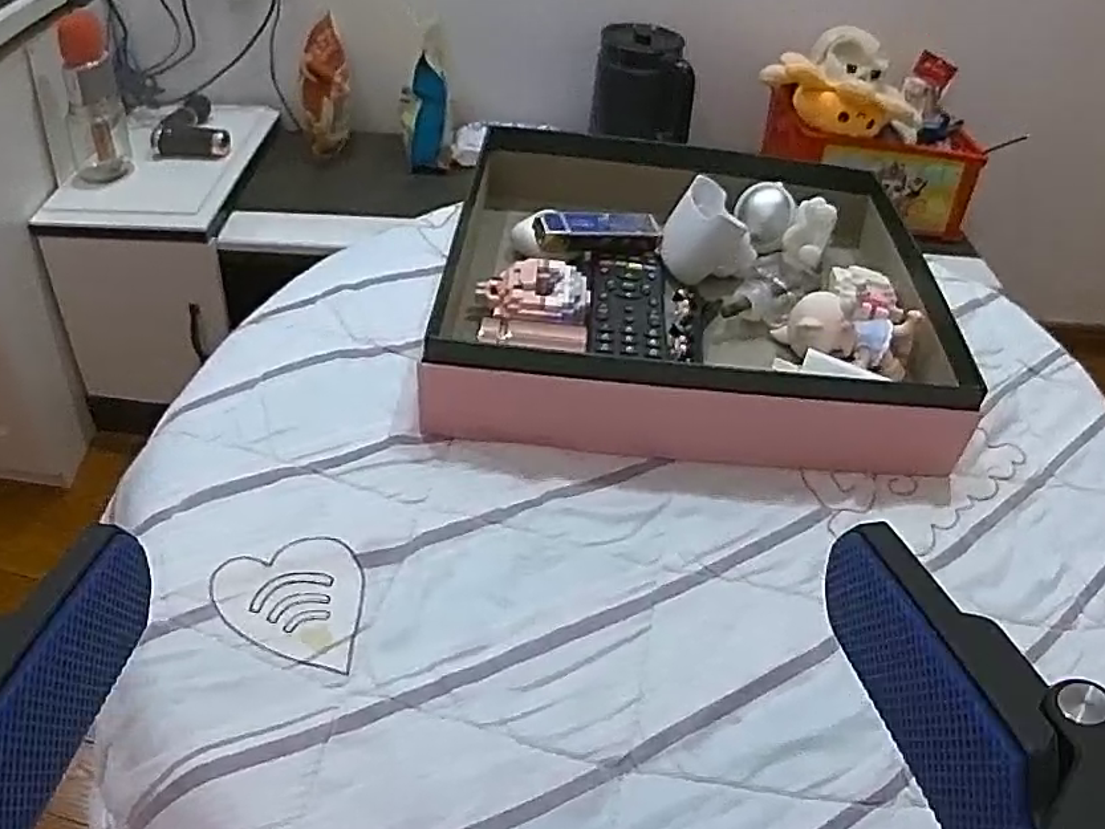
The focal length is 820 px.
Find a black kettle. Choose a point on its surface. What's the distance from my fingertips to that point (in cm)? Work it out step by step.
Where the fingertips would meet: at (477, 506), depth ≈ 13.1 cm
Black kettle: at (641, 82), depth ≈ 116.4 cm
Forward = object depth − fingertip depth = 116.4 − 13.1 = 103.3 cm
Right of the fingertips ≈ 24.0 cm
Down from the fingertips ≈ -34.5 cm
Distance = √(forward² + right² + down²) = √(103.3² + 24.0² + (-34.5)²) = 111.5 cm
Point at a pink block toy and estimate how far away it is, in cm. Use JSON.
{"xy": [535, 292], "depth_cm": 45.8}
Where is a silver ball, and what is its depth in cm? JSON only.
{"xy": [764, 208], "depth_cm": 51.1}
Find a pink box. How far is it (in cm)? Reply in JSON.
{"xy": [701, 431], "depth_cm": 37.5}
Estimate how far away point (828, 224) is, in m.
0.49
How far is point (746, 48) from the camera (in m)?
1.27
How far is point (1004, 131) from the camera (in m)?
1.30
